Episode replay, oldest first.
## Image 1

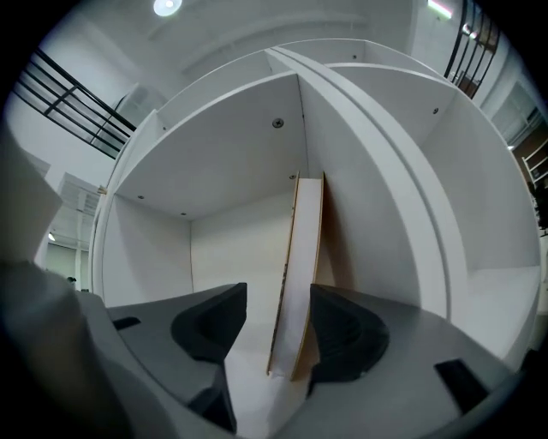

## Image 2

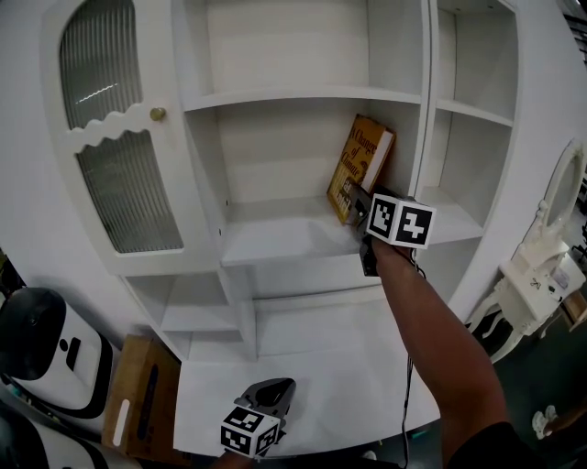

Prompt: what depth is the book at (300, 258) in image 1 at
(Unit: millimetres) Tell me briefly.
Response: Around 123 mm.

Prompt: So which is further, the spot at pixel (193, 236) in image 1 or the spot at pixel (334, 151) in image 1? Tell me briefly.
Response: It would be the spot at pixel (193, 236) in image 1.

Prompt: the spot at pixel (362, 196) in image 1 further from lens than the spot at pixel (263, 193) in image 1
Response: no

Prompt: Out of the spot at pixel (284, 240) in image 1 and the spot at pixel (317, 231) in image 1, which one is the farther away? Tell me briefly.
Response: Probably the spot at pixel (284, 240) in image 1.

